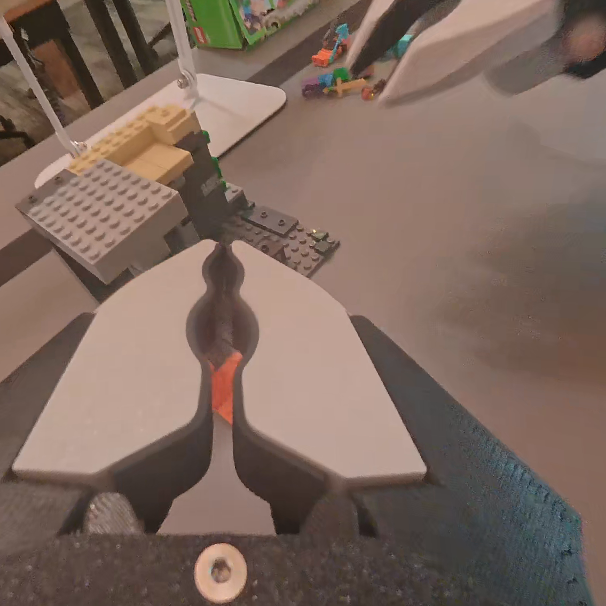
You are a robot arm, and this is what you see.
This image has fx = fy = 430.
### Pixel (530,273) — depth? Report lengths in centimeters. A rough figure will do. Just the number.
25

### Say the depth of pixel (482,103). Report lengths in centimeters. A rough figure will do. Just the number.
34

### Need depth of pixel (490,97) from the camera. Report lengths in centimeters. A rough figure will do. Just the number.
35

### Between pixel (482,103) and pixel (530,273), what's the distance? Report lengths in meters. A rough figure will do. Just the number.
0.17

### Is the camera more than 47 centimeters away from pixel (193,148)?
no

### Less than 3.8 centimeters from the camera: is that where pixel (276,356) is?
no

